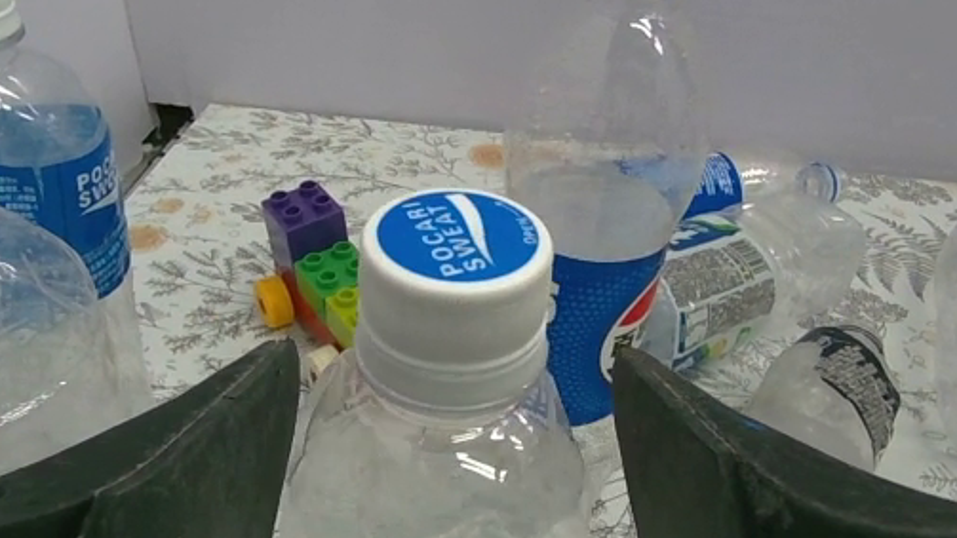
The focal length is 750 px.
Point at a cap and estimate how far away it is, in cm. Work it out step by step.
Position in the image: (453, 261)
Edge pixels: (447, 408), (460, 190)
Size in pixels = sqrt((460 - 447)**2 + (408 - 190)**2) = 218 px
Real size ~ 3.6 cm
Depth = focal length * real size / size in pixels = 750 * 3.6 / 218 = 12.4 cm
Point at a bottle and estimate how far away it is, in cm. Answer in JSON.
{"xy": [35, 132], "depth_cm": 23.6}
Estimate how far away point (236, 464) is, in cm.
11.4
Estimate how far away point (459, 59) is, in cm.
57.4
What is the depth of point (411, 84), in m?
0.589
